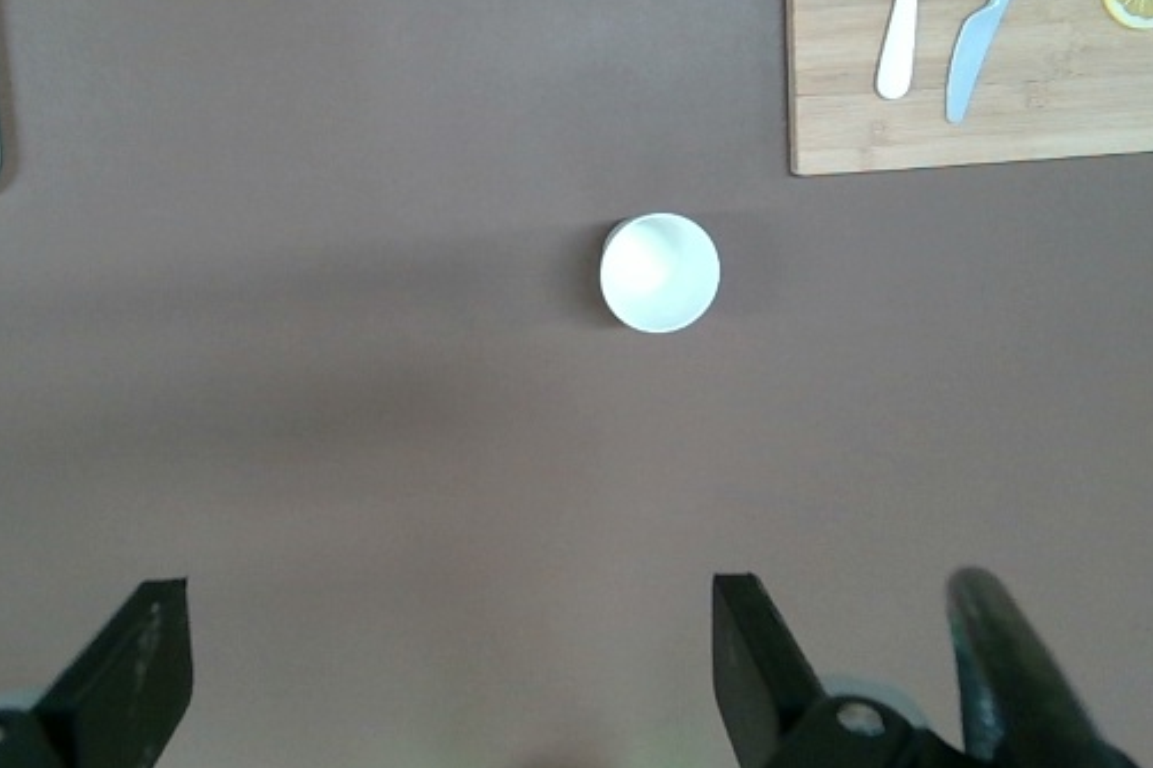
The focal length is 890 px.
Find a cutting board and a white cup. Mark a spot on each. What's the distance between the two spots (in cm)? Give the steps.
Cutting board: at (1071, 85), depth ~ 61.0 cm
White cup: at (659, 257), depth ~ 60.0 cm
Offset in the image plane ~ 31.3 cm
Depth offset = 61.0 - 60.0 = 1.0 cm
Total distance = sqrt(offset in the image plane**2 + depth offset**2) = sqrt(31.3**2 + 1.0**2) = 31.3 cm
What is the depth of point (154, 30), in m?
0.616
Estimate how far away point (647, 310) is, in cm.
57.9
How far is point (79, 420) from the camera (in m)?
0.662
